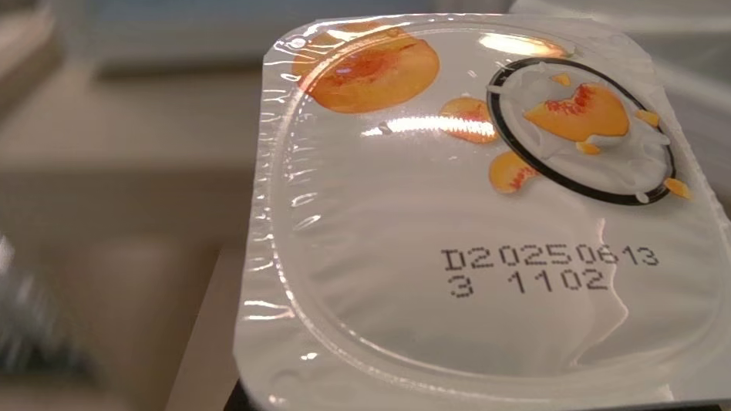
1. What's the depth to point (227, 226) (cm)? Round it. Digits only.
45
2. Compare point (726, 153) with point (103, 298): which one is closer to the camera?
point (726, 153)
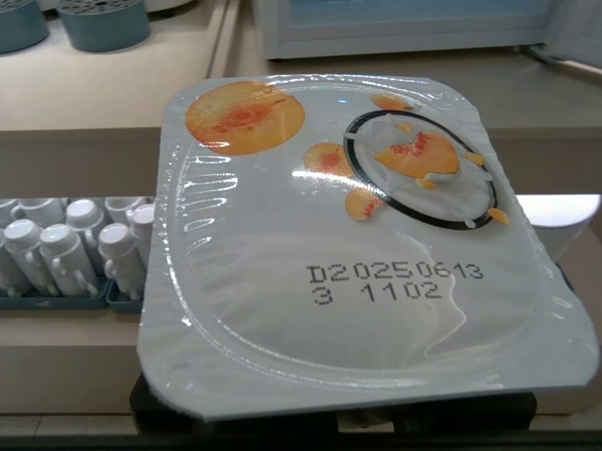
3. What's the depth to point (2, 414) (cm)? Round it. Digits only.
105
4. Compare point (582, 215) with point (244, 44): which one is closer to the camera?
point (244, 44)
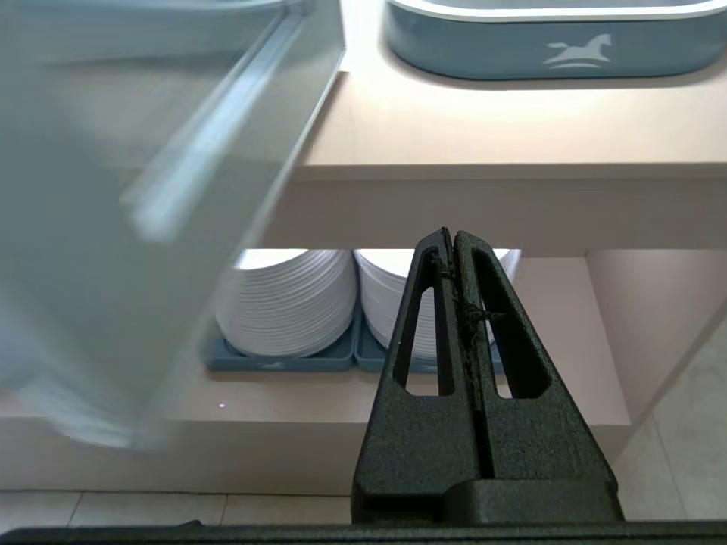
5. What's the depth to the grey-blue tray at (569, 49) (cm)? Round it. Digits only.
41
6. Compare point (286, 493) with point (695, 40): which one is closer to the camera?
point (695, 40)
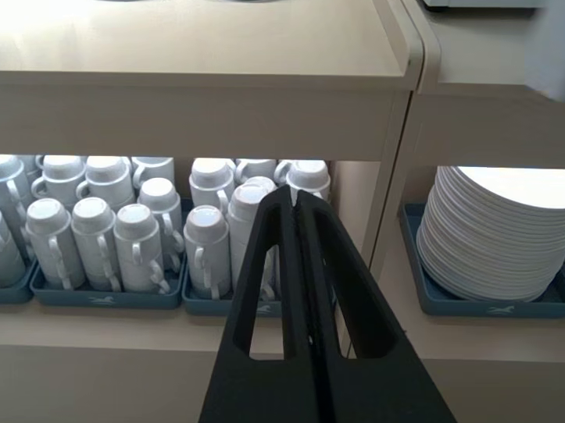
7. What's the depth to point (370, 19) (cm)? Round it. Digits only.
60
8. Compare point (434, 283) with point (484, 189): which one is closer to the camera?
point (484, 189)
